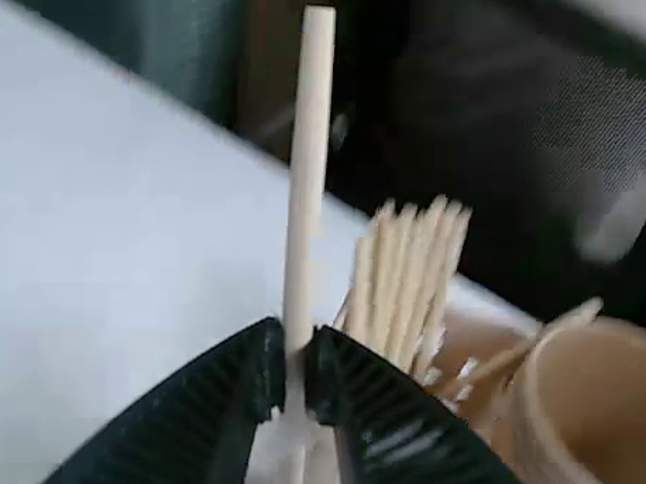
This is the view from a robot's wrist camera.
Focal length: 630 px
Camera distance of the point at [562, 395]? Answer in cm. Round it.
Maybe 28 cm.
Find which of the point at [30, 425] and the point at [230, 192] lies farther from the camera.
That's the point at [230, 192].
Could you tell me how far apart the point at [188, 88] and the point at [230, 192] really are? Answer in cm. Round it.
Approximately 67 cm.
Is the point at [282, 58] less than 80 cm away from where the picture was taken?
No.
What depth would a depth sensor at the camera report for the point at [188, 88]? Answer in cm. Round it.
Its depth is about 113 cm.
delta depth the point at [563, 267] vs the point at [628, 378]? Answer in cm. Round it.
It's 46 cm deeper.
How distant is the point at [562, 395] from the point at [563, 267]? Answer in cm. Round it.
48 cm
